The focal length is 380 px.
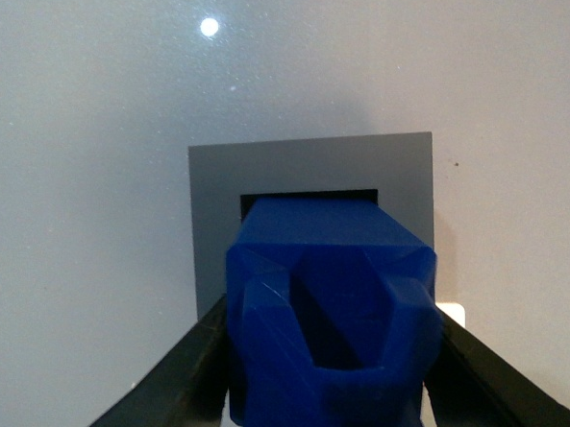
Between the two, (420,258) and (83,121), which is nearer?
(420,258)

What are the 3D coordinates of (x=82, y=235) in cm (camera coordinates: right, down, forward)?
(-11.1, 1.2, 21.1)

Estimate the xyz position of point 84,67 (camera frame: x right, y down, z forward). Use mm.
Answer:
(-106, -77, 206)

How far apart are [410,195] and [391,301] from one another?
0.056m

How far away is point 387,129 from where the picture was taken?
0.642ft

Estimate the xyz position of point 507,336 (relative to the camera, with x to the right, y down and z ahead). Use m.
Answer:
(0.115, 0.064, 0.192)

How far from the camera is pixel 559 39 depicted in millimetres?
185

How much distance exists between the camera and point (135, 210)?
0.207 metres

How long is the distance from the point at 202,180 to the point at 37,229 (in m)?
0.141

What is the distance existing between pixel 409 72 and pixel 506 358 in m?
0.156

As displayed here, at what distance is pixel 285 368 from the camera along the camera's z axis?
6.6cm

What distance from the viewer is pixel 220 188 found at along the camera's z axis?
0.418ft

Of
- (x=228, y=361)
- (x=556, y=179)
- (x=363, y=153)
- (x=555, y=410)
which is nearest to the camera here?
(x=555, y=410)

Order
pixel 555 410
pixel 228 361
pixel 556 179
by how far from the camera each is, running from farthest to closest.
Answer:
pixel 556 179
pixel 228 361
pixel 555 410

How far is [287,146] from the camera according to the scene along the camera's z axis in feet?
0.410

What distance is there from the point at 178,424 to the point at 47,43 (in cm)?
22.2

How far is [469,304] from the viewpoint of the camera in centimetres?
19.4

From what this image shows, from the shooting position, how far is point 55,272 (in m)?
0.213

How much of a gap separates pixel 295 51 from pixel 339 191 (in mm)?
106

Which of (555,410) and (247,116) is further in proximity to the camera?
(247,116)

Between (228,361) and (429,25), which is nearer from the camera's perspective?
(228,361)

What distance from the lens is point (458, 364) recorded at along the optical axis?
75 millimetres

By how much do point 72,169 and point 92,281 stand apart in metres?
0.062
